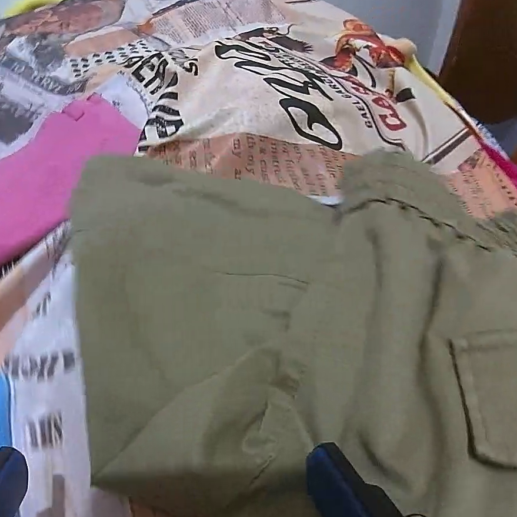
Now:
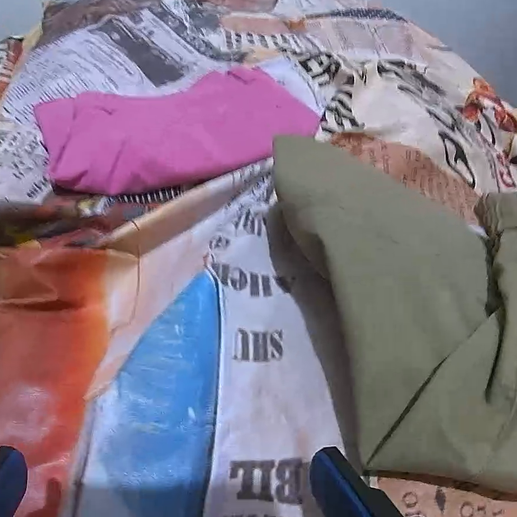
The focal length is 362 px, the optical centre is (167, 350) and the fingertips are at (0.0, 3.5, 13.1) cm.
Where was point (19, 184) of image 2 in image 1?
out of view
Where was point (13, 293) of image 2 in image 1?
out of view
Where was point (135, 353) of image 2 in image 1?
out of view
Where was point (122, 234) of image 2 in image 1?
out of view
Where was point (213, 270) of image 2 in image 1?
[5, 366]
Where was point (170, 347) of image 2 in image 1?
out of view
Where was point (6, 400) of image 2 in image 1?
out of view
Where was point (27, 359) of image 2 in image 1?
out of view
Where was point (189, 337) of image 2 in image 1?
out of view
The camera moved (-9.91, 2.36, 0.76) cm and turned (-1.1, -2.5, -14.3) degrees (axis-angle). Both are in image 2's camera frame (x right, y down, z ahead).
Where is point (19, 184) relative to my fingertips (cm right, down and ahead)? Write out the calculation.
Match in image 1: out of view, so can't triangulate
Depth: about 24.3 cm
Right of the camera: about -11.5 cm
Down from the camera: about -12.9 cm
From the fingertips = (right, down, depth) - fingertips = (-11.5, -12.9, 24.3) - (0.0, 3.5, 13.1) = (-11.5, -16.4, 11.2) cm
Would the fingertips close on that exact spot? no
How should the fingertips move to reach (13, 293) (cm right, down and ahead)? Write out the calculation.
Match in image 1: out of view, so can't triangulate
Depth: about 21.0 cm
Right of the camera: about -9.6 cm
Down from the camera: about -3.6 cm
From the fingertips = (right, down, depth) - fingertips = (-9.6, -3.6, 21.0) - (0.0, 3.5, 13.1) = (-9.6, -7.1, 7.9) cm
Would the fingertips close on that exact spot? no
